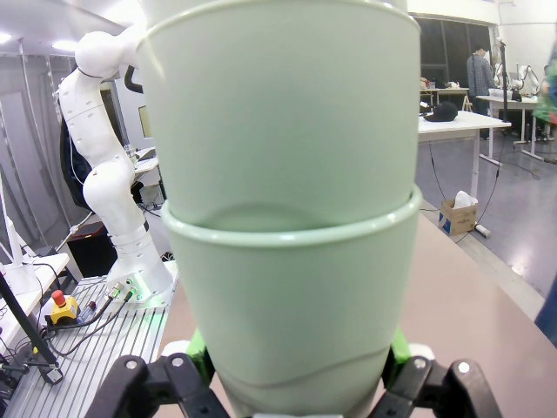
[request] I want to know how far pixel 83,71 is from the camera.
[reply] It's about 57.9 centimetres away.
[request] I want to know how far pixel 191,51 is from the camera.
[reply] It's about 5.7 centimetres away.
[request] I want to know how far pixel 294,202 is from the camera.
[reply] It's about 6.6 centimetres away.
